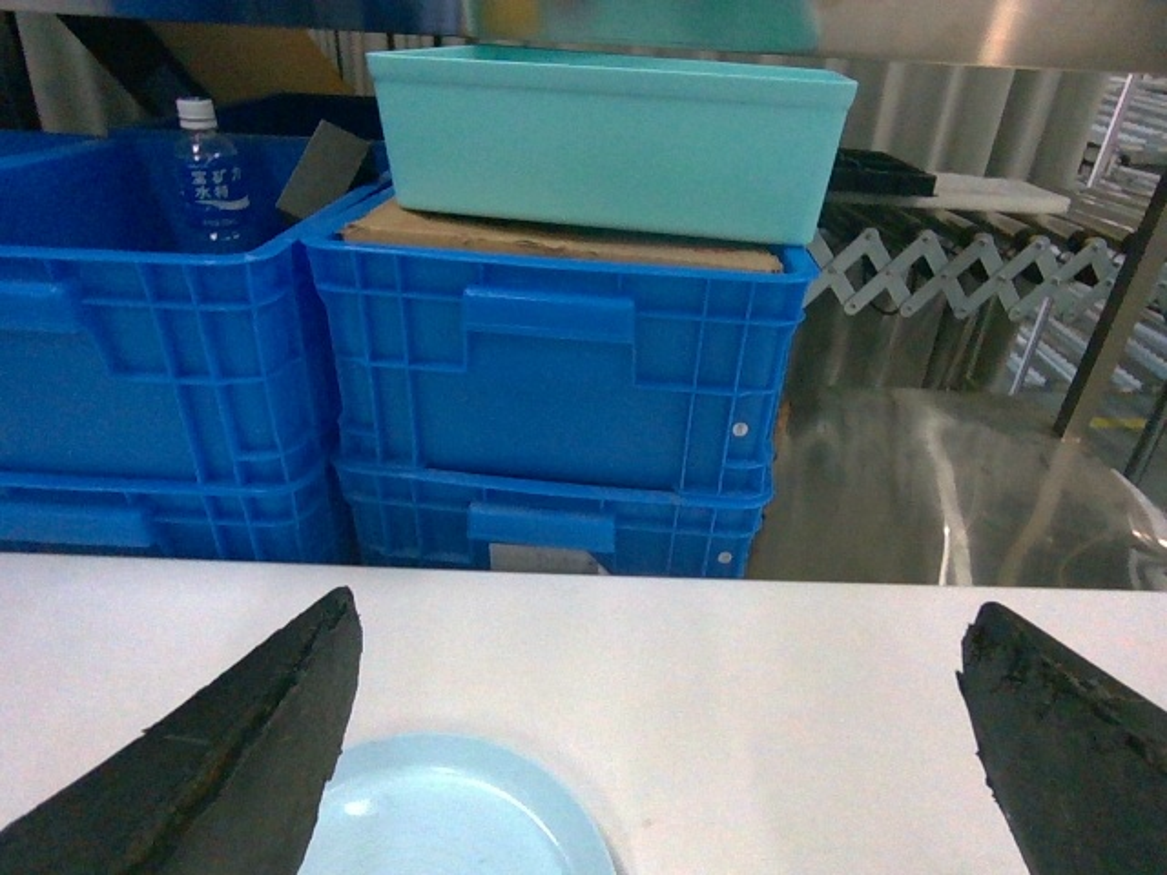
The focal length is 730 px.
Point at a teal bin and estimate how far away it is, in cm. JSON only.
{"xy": [611, 137], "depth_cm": 47.0}
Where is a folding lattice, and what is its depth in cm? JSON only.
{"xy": [949, 274], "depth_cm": 115.8}
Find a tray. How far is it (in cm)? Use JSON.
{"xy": [458, 810], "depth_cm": 33.8}
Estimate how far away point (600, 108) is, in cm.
46.1
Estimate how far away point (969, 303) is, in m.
1.174
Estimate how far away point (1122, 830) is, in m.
0.073
